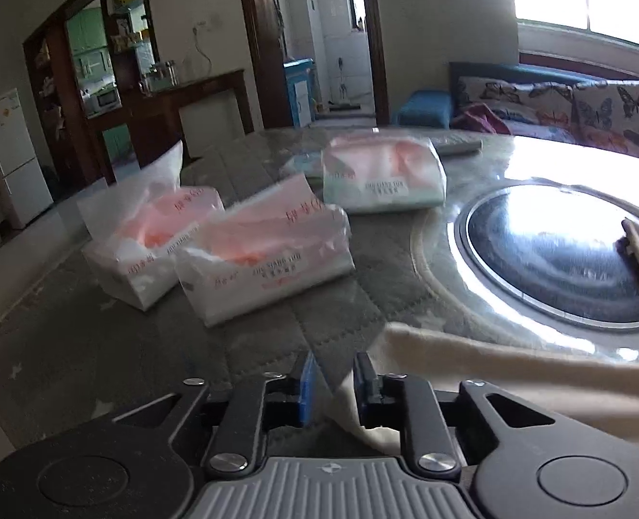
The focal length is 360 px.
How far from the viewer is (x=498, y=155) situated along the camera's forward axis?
0.486 metres

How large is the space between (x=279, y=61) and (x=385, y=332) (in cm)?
245.7

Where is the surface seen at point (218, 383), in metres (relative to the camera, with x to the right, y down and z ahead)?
(-0.062, 0.075, 0.204)

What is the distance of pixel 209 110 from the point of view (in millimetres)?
2276

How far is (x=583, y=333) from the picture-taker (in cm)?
19.4

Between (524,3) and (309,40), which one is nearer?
(524,3)

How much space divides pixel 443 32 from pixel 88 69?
4059mm

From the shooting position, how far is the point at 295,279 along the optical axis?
257 mm

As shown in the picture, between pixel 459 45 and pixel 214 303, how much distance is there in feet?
6.506

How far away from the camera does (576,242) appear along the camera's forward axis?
0.932ft

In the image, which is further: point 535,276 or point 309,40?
point 309,40

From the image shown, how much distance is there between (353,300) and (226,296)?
91mm

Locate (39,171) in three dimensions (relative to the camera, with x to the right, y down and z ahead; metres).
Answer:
(-3.005, -0.976, 2.859)

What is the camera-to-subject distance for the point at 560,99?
1.347 meters

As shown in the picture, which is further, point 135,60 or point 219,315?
point 135,60

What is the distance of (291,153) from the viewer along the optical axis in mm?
567

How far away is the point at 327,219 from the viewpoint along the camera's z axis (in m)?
0.254
